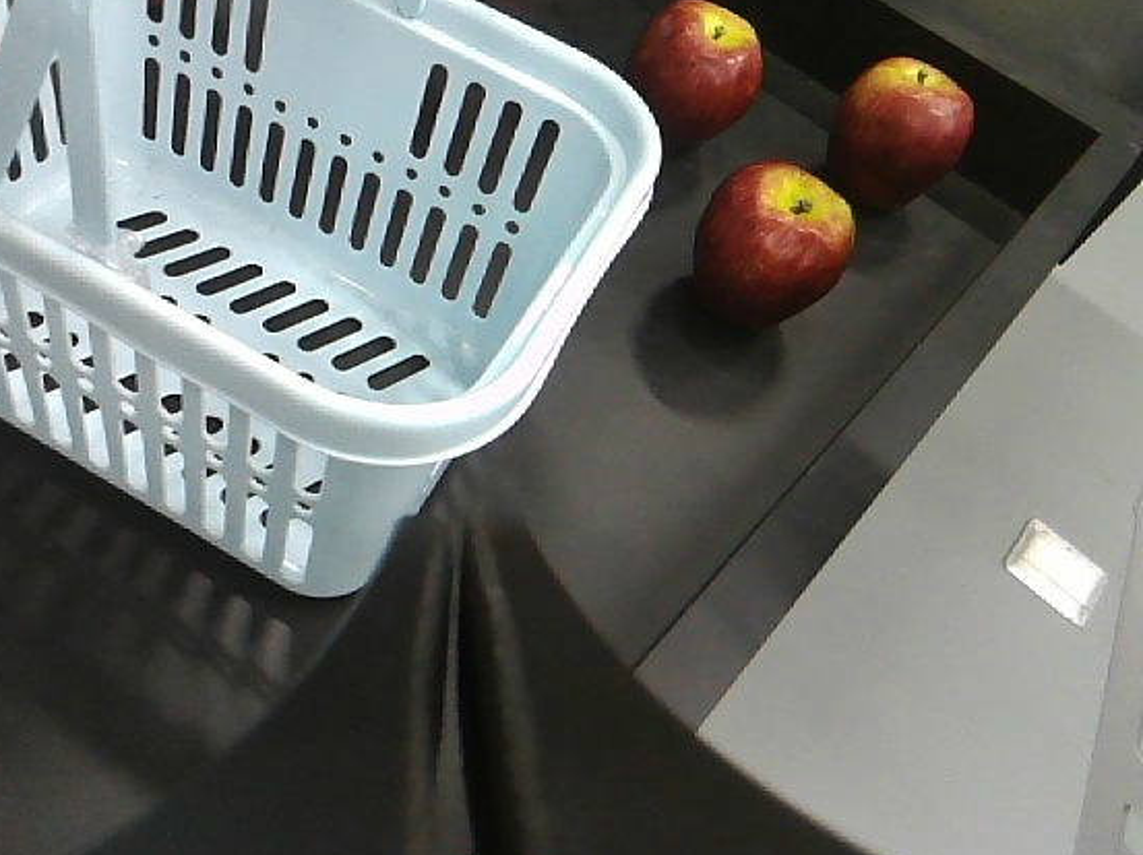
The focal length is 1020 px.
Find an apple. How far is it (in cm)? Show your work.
Pixel: (774, 240)
Edges: (730, 321), (810, 174)
Size in pixels = √((810 − 730)² + (321 − 174)²) = 167 px
Real size ≈ 7.9 cm
Distance from the camera = focal length × real size ÷ size in pixels = 1020 × 7.9 ÷ 167 = 48.3 cm
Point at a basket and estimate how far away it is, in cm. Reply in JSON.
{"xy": [236, 205], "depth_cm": 47.8}
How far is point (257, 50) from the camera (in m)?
0.437
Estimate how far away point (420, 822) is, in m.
0.062
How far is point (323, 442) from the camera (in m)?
0.252
